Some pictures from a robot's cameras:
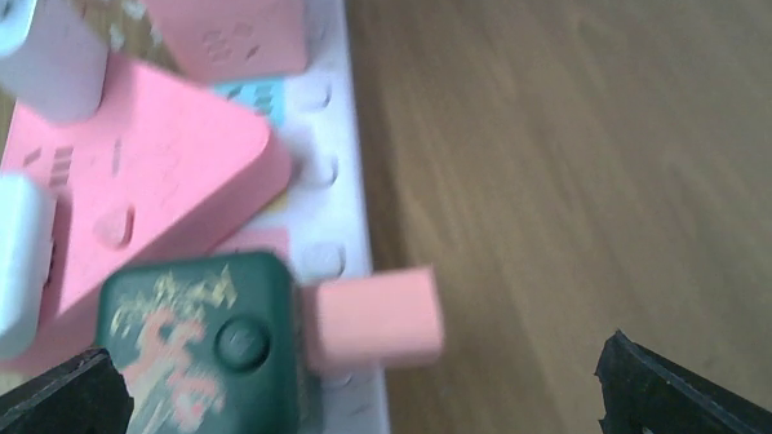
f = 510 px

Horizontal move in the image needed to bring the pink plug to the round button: left.
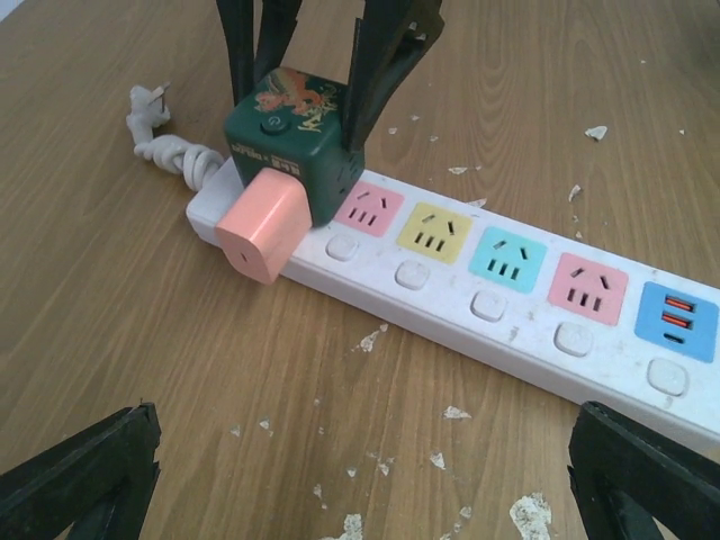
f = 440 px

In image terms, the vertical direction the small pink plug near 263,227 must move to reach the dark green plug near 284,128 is up.
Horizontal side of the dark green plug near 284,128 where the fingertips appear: right
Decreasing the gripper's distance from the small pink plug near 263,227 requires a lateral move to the left.
